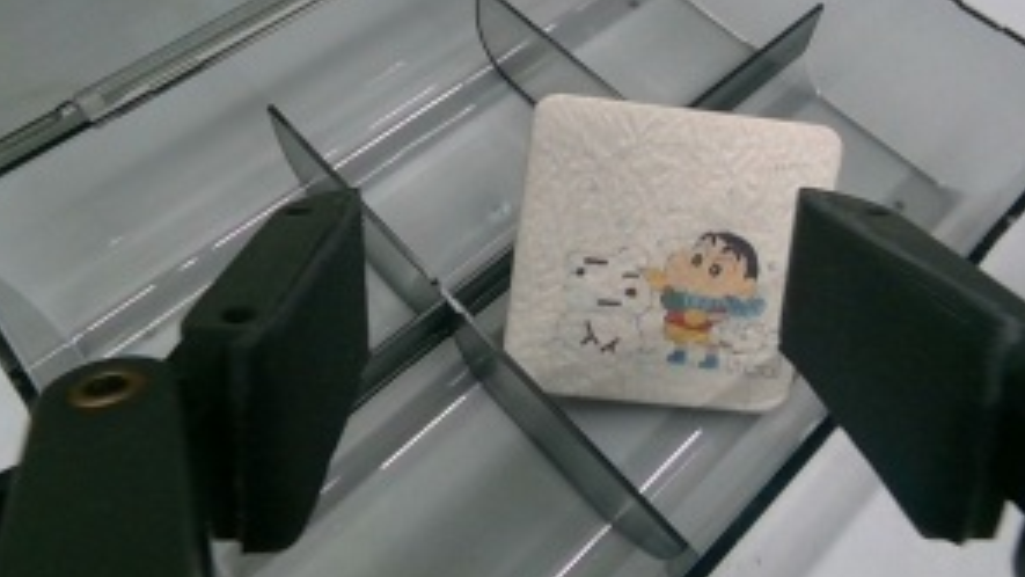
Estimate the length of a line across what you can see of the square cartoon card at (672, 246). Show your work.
Real size ≈ 5.7 cm
Edge pixels: (653, 402), (689, 109)
Apparent size = sqrt((689 - 653)^2 + (402 - 109)^2) = 295 px
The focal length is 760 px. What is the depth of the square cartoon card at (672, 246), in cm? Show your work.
Distance from the camera = focal length * real size / apparent size = 760 * 5.7 / 295 = 14.7 cm
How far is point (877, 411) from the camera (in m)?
0.083
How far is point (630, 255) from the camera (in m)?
0.141
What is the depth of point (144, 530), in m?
0.051
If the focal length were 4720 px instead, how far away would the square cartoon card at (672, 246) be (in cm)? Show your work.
Distance from the camera = focal length * real size / apparent size = 4720 * 5.7 / 295 = 91.2 cm
